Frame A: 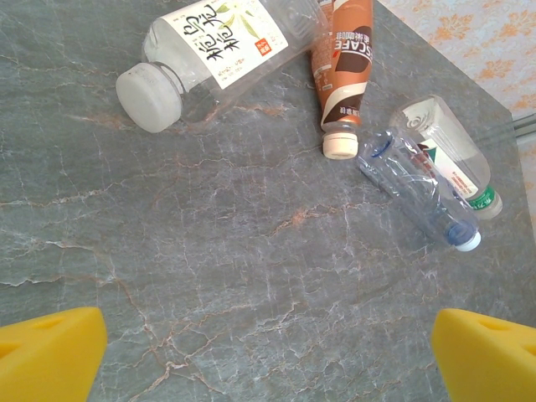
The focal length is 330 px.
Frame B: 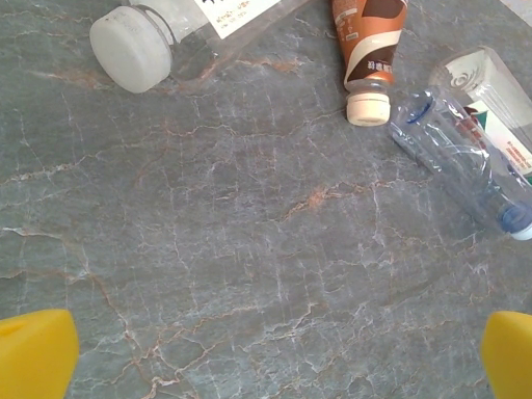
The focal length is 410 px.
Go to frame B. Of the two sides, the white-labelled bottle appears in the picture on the right.
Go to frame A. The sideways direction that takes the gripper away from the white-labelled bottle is left.
